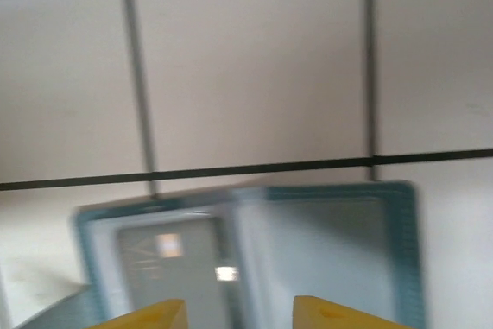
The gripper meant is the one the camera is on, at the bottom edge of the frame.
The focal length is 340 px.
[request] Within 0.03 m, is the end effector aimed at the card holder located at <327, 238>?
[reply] No
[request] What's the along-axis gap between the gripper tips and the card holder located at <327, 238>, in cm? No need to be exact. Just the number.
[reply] 6
